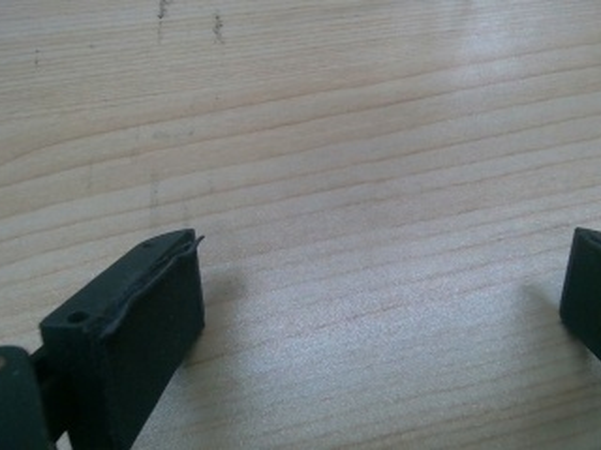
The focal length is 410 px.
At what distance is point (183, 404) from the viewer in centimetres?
9.3

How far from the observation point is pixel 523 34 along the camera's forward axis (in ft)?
0.452

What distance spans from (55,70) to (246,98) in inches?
2.71

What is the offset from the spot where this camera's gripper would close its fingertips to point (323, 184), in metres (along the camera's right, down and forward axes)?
(-0.014, -0.018, 0.005)

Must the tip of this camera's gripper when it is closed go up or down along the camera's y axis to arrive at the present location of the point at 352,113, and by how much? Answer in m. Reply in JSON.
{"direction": "up", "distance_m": 0.042}

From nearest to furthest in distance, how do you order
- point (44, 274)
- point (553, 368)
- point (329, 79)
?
point (553, 368) < point (44, 274) < point (329, 79)

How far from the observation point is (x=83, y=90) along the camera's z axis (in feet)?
0.461

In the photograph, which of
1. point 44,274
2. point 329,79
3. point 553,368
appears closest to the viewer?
point 553,368

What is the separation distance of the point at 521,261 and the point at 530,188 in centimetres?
2.4

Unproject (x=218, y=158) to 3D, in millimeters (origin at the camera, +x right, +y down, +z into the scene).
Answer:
(-24, -20, 123)

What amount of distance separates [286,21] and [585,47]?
0.106 meters

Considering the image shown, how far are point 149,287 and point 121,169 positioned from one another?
6.8cm

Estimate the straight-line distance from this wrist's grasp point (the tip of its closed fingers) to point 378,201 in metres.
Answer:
0.013

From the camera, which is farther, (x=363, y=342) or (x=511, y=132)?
(x=511, y=132)

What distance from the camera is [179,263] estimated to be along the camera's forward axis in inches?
3.09

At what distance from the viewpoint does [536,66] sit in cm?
13.0

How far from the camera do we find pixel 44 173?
126mm

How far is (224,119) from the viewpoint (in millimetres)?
130

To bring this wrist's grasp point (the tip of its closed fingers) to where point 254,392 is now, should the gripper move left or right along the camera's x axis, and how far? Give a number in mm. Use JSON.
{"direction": "left", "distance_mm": 31}

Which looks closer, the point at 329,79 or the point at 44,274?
the point at 44,274

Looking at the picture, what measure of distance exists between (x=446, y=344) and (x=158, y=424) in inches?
2.65

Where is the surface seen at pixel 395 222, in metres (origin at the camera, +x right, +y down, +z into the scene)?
(0.026, -0.001, 0.109)

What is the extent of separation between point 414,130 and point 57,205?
0.106m

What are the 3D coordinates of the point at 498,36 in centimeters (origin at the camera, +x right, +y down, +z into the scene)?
(7.1, -6.7, 13.8)

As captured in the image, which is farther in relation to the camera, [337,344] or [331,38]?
[331,38]

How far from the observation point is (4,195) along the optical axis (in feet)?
0.405

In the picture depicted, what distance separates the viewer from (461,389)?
0.291 feet
